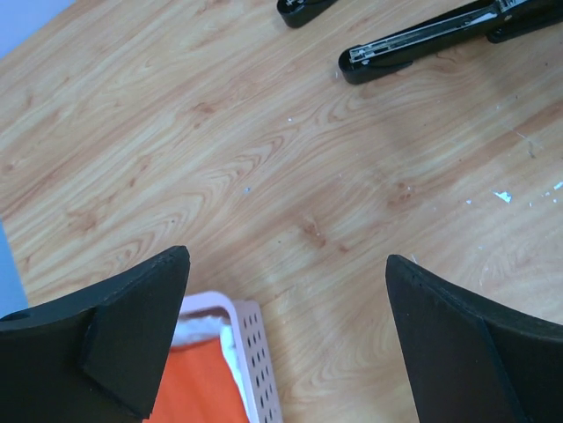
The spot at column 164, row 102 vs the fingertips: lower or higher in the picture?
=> higher
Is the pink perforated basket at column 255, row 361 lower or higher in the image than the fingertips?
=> lower
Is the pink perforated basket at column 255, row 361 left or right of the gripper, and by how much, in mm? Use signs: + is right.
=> -24
